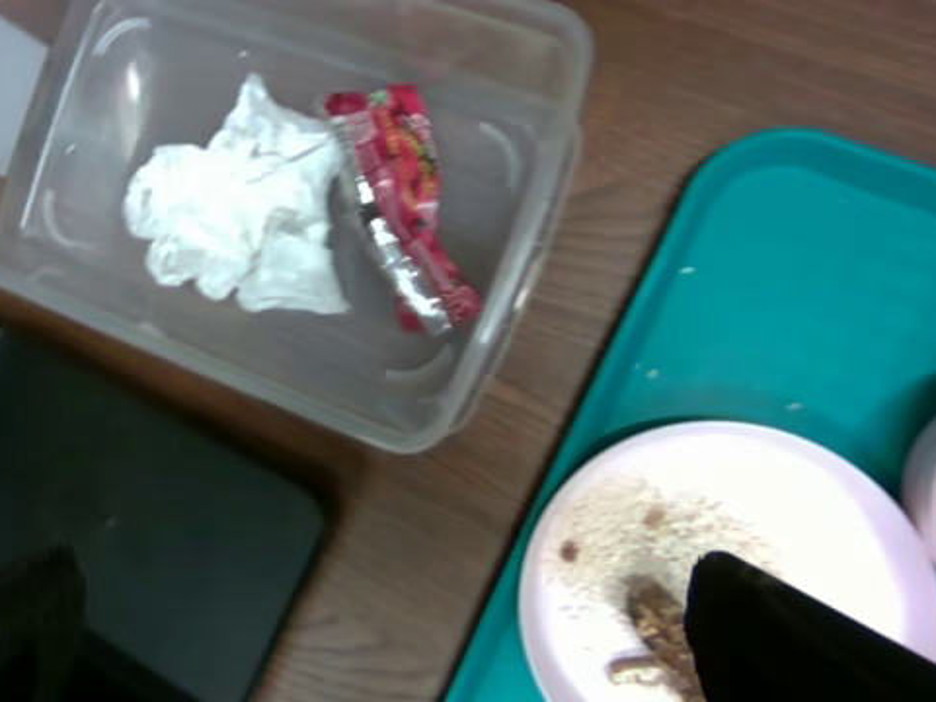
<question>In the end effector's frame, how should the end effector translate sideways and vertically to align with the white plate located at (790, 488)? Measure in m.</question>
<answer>The alignment correction needed for the white plate located at (790, 488) in the gripper's own frame is 0.195 m to the right and 0.121 m down.</answer>
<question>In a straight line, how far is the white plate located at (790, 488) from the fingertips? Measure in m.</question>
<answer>From the end effector fingertips to the white plate located at (790, 488) it is 0.289 m.</answer>
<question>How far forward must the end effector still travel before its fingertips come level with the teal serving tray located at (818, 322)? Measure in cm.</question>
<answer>The remaining forward travel before the fingers are even with the teal serving tray located at (818, 322) is 21.9 cm.</answer>
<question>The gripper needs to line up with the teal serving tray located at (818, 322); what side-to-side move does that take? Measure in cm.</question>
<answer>The lateral move that lines the hand up with the teal serving tray located at (818, 322) is 21.4 cm to the right.</answer>
